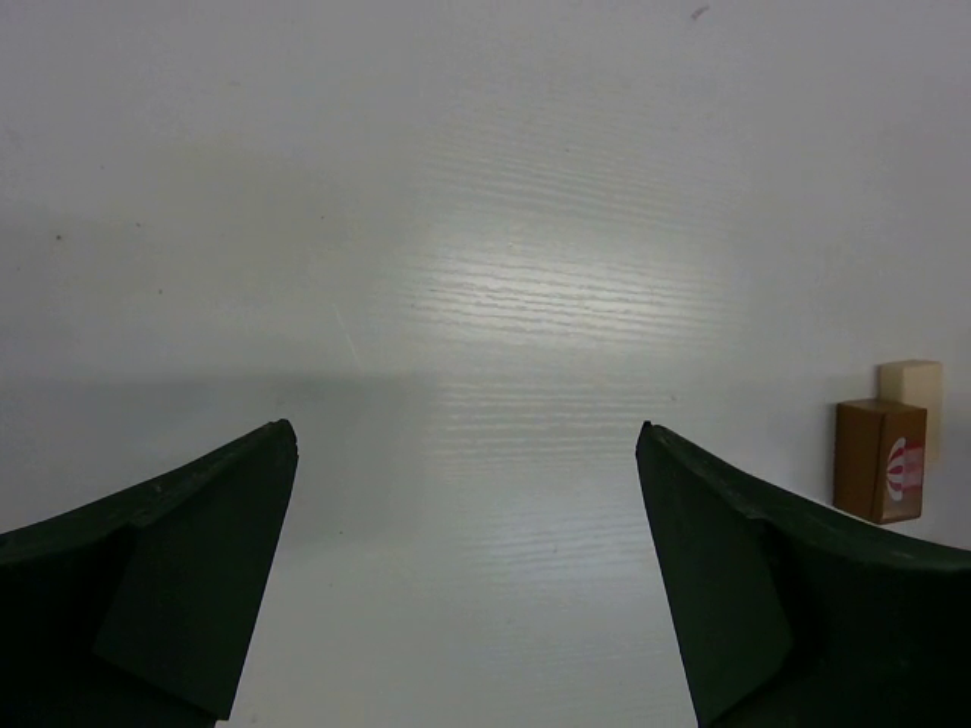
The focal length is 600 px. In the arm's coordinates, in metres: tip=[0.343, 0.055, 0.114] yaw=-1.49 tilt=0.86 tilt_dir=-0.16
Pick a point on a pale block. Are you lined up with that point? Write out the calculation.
Pale block: at (912, 382)
Spot straight below the gripper: (407, 399)
Error right in the image ≈ 0.270 m
Error up in the image ≈ 0.000 m
Image right, in the arm's axes = (cos(yaw), sin(yaw)) = (cos(-1.49), sin(-1.49)) = (0.081, -0.997)
Image up, in the arm's axes = (-sin(yaw), cos(yaw)) = (0.997, 0.081)
Move = error right × image right + error up × image up = 0.270 × (0.081, -0.997) + 0.000 × (0.997, 0.081) = (0.022, -0.269) m
Target = tip + move = (0.343, 0.055) + (0.022, -0.269) = (0.365, -0.214) m
Length of the move = √(0.022² + (-0.269)²) = 0.270 m
Lined up (within 0.02 m)? 0.270 ≥ 0.02, so no
